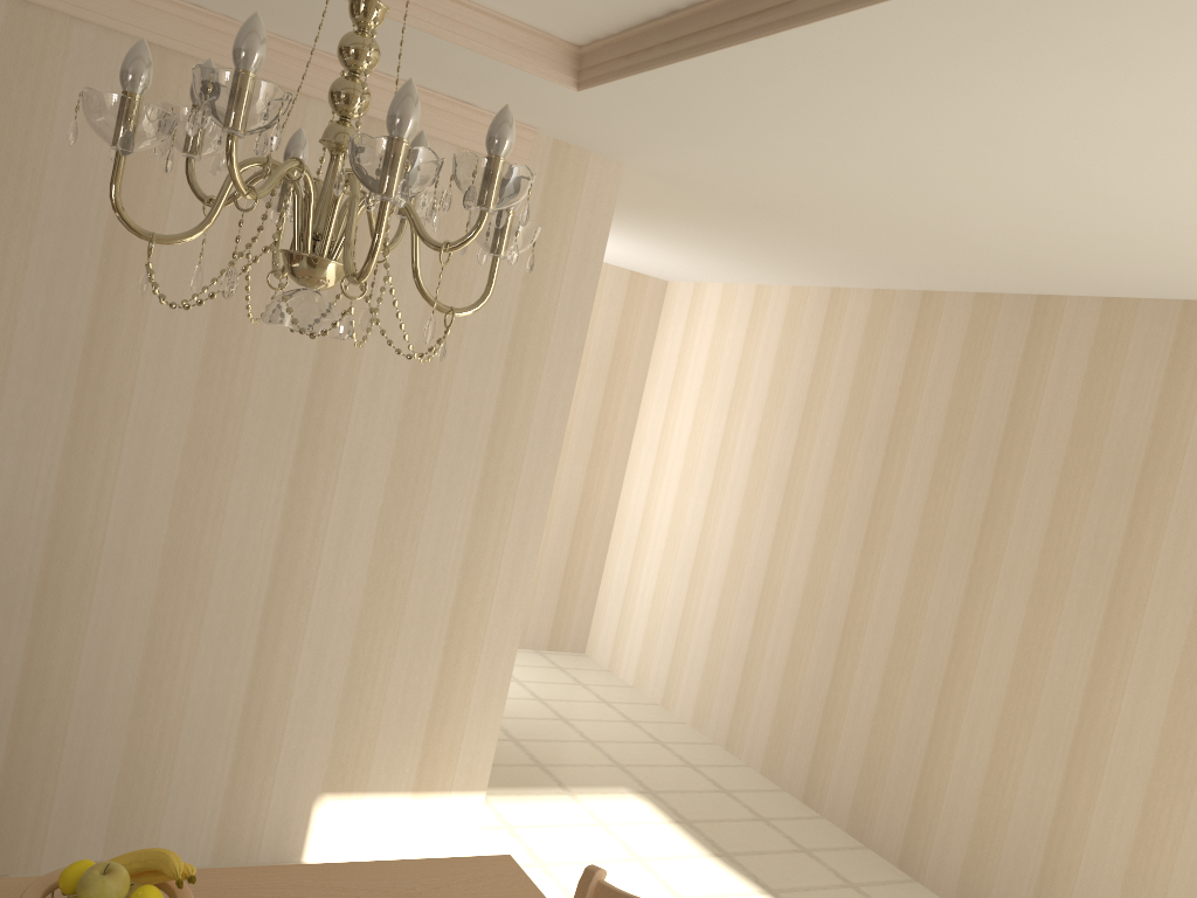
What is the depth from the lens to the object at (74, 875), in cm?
150.4
